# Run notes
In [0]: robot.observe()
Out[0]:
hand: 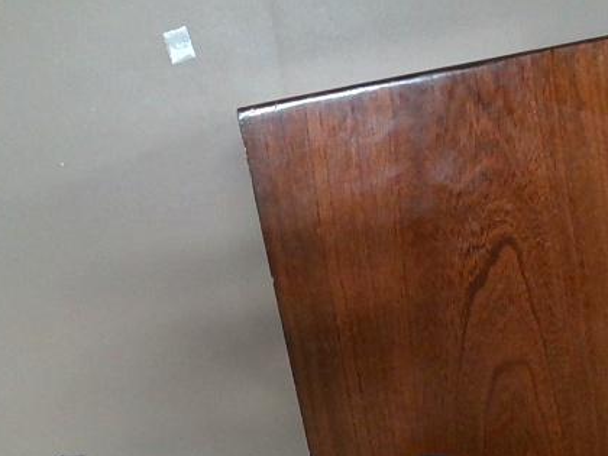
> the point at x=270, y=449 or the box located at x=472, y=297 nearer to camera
The box located at x=472, y=297 is the nearer one.
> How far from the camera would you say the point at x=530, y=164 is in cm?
36.3 cm.
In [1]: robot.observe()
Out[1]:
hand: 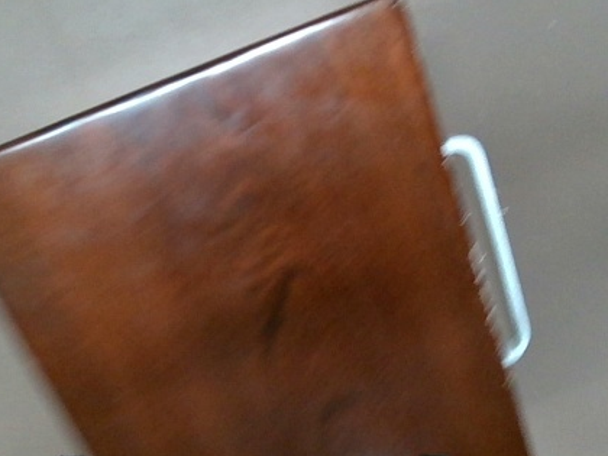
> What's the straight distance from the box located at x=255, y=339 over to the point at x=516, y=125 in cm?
About 33.4 cm.
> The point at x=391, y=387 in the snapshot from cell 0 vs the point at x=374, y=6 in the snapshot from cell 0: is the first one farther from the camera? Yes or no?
No.
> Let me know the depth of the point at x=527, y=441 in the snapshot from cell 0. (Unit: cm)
40.0 cm or so.
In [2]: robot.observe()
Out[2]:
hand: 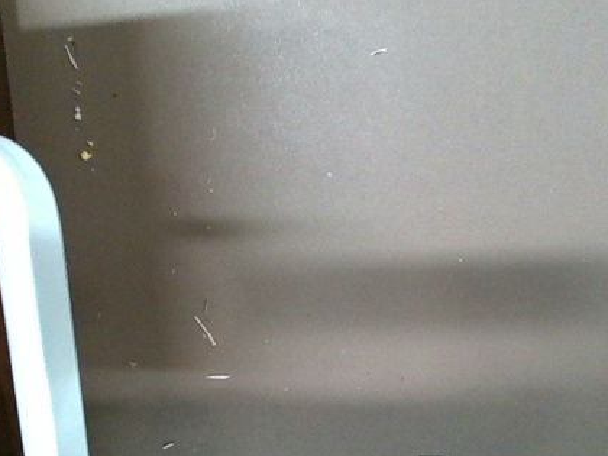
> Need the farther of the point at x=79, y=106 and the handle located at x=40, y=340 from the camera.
The point at x=79, y=106 is farther.
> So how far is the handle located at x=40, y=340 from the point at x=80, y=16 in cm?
Just about 19.5 cm.
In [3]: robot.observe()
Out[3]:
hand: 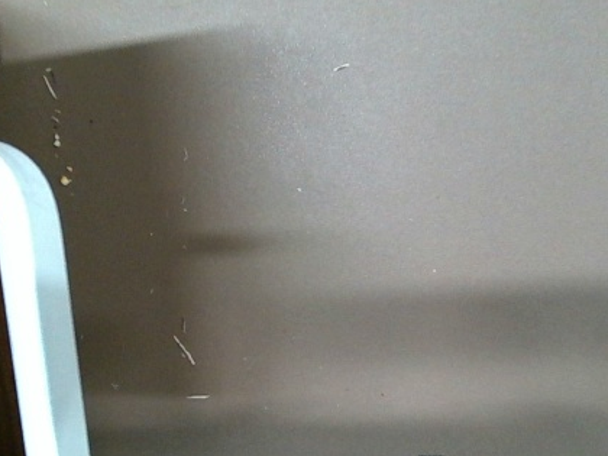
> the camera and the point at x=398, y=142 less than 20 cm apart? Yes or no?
No.
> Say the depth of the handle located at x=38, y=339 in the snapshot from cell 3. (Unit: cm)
10.7 cm or so.
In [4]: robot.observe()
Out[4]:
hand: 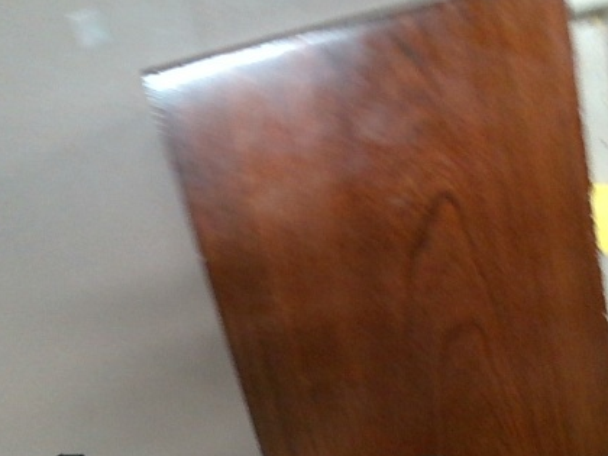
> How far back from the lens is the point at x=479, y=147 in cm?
Depth: 35.3 cm.
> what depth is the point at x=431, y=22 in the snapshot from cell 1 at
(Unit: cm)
48.5 cm.
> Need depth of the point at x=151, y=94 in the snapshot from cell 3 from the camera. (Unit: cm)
It's about 26.0 cm away.
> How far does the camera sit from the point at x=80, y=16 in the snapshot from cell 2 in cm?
About 25.5 cm.
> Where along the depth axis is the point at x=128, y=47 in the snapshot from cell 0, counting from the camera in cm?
I'd estimate 53.7 cm.
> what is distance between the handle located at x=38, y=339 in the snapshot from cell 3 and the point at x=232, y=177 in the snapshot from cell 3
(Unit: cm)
Roughly 15.8 cm.
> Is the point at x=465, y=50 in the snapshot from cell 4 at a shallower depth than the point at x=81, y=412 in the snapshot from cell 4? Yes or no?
Yes.
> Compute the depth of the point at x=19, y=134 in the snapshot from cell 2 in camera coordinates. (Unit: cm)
It's about 26.6 cm away.
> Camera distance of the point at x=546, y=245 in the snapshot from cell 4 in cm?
Maybe 36.9 cm.
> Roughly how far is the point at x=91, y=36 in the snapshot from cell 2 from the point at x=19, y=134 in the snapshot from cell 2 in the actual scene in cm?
The distance is about 5.8 cm.
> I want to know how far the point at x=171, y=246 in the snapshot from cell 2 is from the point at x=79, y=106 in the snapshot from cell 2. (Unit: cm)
~7.8 cm
